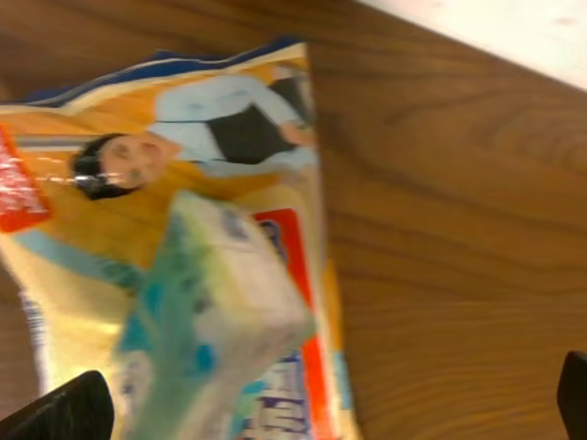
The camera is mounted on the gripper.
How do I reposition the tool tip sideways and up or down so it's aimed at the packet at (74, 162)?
65 mm left and 42 mm up, then it's aligned.
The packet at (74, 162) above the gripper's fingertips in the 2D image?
Yes.
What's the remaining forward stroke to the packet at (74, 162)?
Approximately 40 mm.
